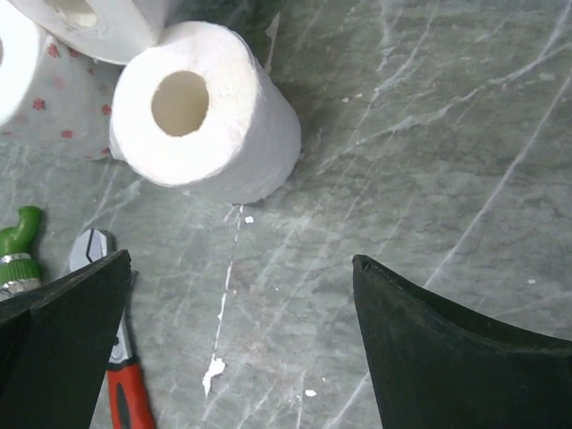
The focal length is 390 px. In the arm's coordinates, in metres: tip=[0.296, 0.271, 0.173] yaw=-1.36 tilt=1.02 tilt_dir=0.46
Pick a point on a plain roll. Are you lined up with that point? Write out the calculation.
Plain roll: at (111, 29)
Going straight down, the gripper lands at: (327, 257)
Gap right in the picture ≈ -0.109 m
Gap up in the picture ≈ 0.143 m
Picture right, in the arm's axes = (cos(yaw), sin(yaw)) = (cos(-1.36), sin(-1.36)) = (0.209, -0.978)
Picture up, in the arm's axes = (-sin(yaw), cos(yaw)) = (0.978, 0.209)
Move = gap right × picture right + gap up × picture up = -0.109 × (0.209, -0.978) + 0.143 × (0.978, 0.209) = (0.117, 0.136) m
New position = tip + move = (0.296, 0.271) + (0.117, 0.136) = (0.413, 0.407) m
Distance to move = √(0.117² + 0.136²) = 0.179 m
Lined up (within 0.02 m)? 0.179 ≥ 0.02, so no
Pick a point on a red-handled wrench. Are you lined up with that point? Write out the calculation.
Red-handled wrench: at (129, 398)
Going straight down, the gripper lands at: (327, 257)
Gap right in the picture ≈ -0.171 m
Gap up in the picture ≈ -0.124 m
Picture right, in the arm's axes = (cos(yaw), sin(yaw)) = (cos(-1.36), sin(-1.36)) = (0.209, -0.978)
Picture up, in the arm's axes = (-sin(yaw), cos(yaw)) = (0.978, 0.209)
Move = gap right × picture right + gap up × picture up = -0.171 × (0.209, -0.978) + (-0.124) × (0.978, 0.209) = (-0.157, 0.141) m
New position = tip + move = (0.296, 0.271) + (-0.157, 0.141) = (0.139, 0.412) m
Distance to move = √((-0.157)² + 0.141²) = 0.211 m
Lined up (within 0.02 m)? 0.211 ≥ 0.02, so no
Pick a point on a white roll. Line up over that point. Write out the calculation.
White roll: at (206, 122)
Going straight down, the gripper lands at: (327, 257)
Gap right in the picture ≈ -0.048 m
Gap up in the picture ≈ 0.079 m
Picture right, in the arm's axes = (cos(yaw), sin(yaw)) = (cos(-1.36), sin(-1.36)) = (0.209, -0.978)
Picture up, in the arm's axes = (-sin(yaw), cos(yaw)) = (0.978, 0.209)
Move = gap right × picture right + gap up × picture up = -0.048 × (0.209, -0.978) + 0.079 × (0.978, 0.209) = (0.067, 0.063) m
New position = tip + move = (0.296, 0.271) + (0.067, 0.063) = (0.363, 0.334) m
Distance to move = √(0.067² + 0.063²) = 0.092 m
Lined up to begin with (within 0.02 m)? 0.092 ≥ 0.02, so no
